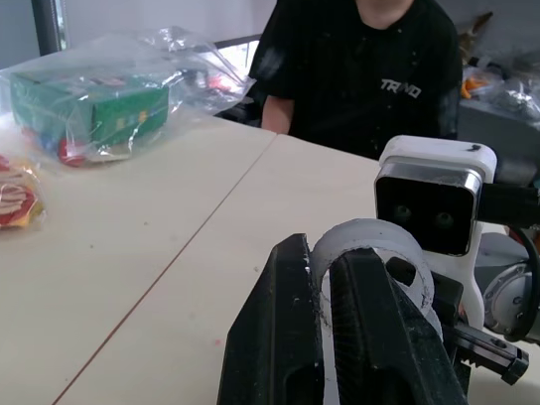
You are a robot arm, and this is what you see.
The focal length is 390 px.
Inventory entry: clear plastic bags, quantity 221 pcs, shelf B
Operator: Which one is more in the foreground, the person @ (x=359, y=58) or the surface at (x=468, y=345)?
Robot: surface at (x=468, y=345)
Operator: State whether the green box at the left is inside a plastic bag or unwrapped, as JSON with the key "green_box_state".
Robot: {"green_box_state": "inside a plastic bag"}
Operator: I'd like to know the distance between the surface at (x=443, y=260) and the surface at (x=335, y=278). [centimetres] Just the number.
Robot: 10.7
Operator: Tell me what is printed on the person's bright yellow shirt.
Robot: The shirt is black, not yellow.
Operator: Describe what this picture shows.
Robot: A dark robot gripper and a camera module are in front of a pale table with plastic-bagged items on it, while a person in a black shirt sits on the far side.
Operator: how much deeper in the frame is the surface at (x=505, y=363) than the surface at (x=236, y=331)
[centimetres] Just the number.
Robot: 10.5
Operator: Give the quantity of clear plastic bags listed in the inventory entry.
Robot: The entry lists 221 pcs of clear plastic bags.
